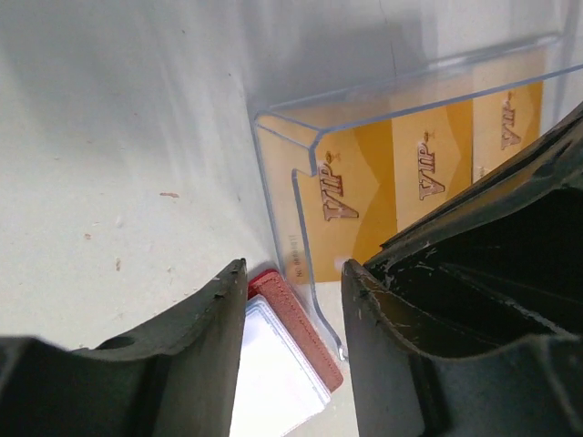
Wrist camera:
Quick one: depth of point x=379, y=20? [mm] about 175 millimetres
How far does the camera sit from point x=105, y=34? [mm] about 138 millimetres
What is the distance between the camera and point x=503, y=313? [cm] about 9.8 centimetres
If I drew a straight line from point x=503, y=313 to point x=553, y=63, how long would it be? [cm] about 19.9 centimetres
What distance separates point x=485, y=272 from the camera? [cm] about 9.9 centimetres
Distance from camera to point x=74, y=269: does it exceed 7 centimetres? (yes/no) yes
